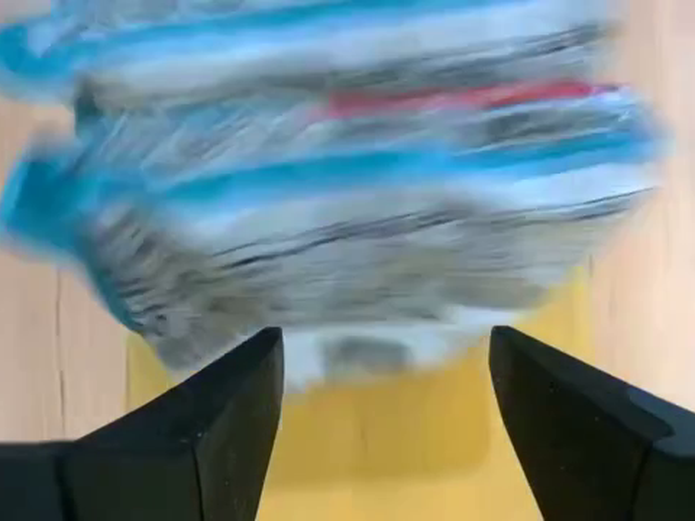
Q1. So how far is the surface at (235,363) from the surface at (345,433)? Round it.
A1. about 12 cm

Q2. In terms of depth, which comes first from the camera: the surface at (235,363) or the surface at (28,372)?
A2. the surface at (235,363)

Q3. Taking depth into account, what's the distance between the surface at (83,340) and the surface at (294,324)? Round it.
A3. about 9 cm

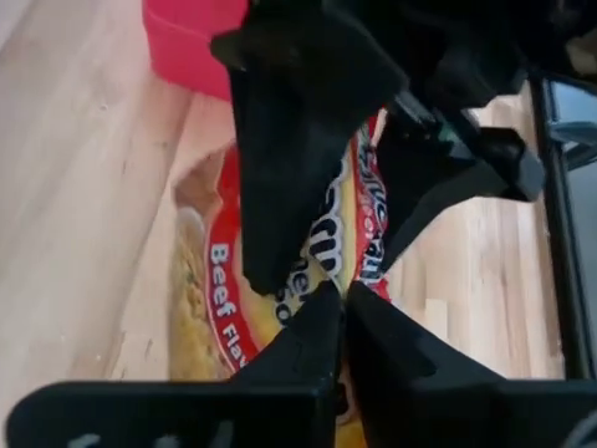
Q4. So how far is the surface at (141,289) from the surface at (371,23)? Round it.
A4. about 23 cm

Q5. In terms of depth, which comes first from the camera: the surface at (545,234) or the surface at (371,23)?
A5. the surface at (371,23)

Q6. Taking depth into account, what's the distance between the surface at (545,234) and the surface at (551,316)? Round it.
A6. about 9 cm

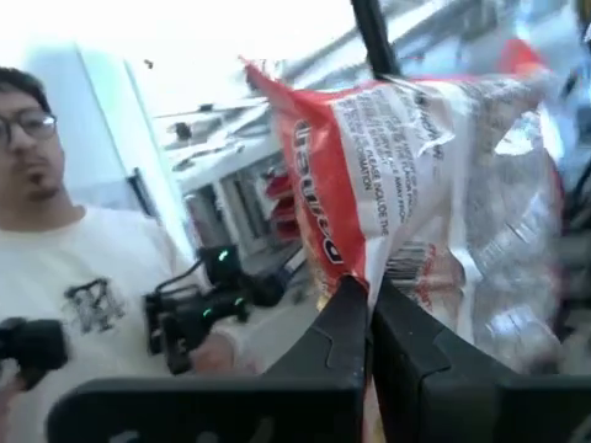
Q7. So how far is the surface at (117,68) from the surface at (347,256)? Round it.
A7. about 363 cm

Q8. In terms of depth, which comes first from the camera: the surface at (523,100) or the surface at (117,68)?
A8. the surface at (523,100)

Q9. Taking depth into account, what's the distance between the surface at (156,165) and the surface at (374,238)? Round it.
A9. about 353 cm

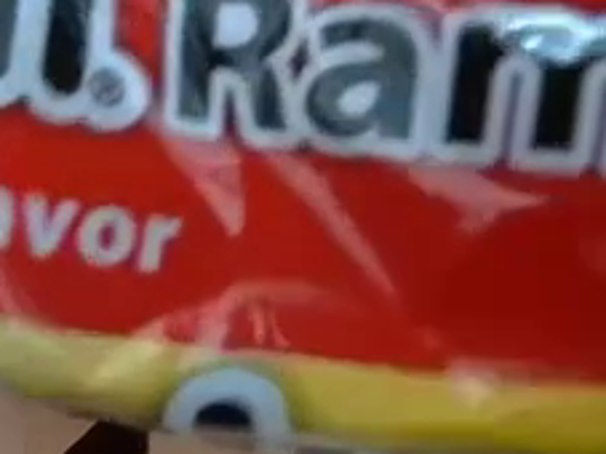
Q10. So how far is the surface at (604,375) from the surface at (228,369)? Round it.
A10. about 2 cm

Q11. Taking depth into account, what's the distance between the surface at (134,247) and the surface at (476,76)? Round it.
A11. about 2 cm

